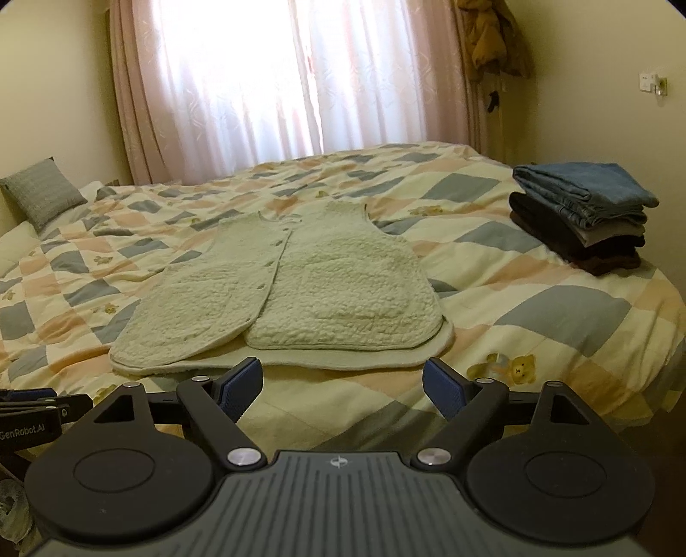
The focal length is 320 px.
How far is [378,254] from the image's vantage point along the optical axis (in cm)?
50.6

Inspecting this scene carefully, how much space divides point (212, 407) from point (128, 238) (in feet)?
3.573

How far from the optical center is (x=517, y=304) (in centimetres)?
35.2

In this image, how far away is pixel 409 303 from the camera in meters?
0.396

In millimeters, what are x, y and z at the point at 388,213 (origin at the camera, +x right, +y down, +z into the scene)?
(111, -188, 753)

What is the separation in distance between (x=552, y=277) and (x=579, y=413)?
17.79 inches

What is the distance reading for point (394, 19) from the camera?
4.996 feet

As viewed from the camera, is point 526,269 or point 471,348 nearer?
point 471,348

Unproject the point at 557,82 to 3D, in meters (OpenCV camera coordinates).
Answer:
(1.342, -1.306, 1.327)

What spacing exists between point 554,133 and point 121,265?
237.1 cm

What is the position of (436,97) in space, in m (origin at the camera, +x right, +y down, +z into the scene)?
(0.651, -1.332, 1.844)

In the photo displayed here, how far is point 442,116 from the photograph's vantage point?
191.1 cm

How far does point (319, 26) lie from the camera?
5.020ft

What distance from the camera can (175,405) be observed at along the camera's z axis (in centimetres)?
8.0

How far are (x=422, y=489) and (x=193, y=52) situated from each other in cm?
248.9

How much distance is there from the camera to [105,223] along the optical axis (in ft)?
3.291

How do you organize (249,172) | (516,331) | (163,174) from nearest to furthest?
(516,331) < (249,172) < (163,174)

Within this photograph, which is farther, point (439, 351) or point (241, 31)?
point (241, 31)

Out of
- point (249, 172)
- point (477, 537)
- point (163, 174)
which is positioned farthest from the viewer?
point (163, 174)

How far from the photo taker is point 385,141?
6.569 feet

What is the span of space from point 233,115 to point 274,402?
2.137m

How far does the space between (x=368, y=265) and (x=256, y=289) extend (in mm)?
168

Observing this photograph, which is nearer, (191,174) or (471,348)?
(471,348)
